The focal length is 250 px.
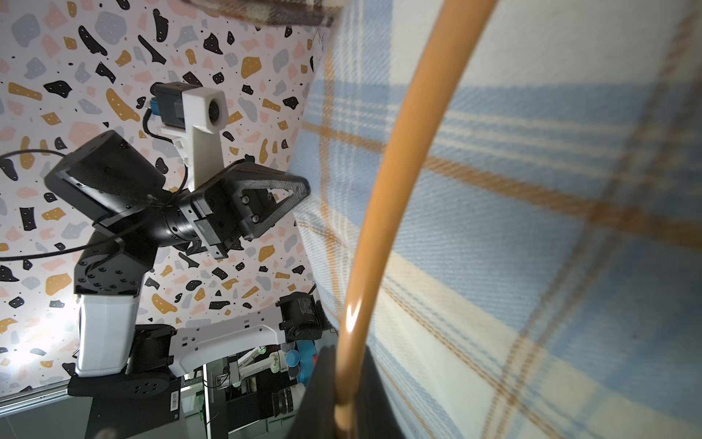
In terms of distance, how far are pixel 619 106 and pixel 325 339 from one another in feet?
2.75

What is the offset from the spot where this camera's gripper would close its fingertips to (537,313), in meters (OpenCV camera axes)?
(0.080, -0.013, 0.008)

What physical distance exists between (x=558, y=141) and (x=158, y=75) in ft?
2.58

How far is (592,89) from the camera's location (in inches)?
2.85

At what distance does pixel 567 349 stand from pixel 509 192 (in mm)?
63

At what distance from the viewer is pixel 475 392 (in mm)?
133

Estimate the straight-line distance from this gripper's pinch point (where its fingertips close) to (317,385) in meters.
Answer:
0.03

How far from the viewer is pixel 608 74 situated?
6.9 centimetres

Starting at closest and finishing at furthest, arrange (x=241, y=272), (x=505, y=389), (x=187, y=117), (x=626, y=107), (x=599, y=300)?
(x=626, y=107), (x=599, y=300), (x=505, y=389), (x=187, y=117), (x=241, y=272)

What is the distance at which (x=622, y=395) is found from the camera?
89 mm

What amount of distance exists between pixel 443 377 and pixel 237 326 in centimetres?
42.6

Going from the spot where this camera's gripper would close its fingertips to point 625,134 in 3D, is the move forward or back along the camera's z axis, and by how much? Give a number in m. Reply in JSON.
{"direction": "back", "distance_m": 0.025}

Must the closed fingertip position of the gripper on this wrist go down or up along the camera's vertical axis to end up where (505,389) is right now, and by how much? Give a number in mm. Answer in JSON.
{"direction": "down", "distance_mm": 27}

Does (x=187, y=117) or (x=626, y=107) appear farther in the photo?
(x=187, y=117)

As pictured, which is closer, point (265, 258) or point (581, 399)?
point (581, 399)

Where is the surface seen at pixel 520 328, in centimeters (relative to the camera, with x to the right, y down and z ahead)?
(7.7, 4.5, 10.8)

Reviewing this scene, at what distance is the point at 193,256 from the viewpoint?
718 mm

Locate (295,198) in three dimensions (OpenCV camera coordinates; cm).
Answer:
(-4.9, -1.8, 24.4)

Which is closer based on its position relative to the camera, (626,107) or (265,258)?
(626,107)

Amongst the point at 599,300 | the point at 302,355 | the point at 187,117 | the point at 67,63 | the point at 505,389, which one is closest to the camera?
the point at 599,300

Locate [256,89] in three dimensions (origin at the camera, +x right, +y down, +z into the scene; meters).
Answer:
(-0.243, -0.325, 0.670)

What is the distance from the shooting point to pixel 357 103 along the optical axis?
6.54 inches

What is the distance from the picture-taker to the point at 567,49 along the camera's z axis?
0.244ft

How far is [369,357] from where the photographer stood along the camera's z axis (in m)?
0.08

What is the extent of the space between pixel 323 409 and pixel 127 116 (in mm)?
787

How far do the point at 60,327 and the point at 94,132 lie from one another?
0.48 metres

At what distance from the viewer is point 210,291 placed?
2.497 ft
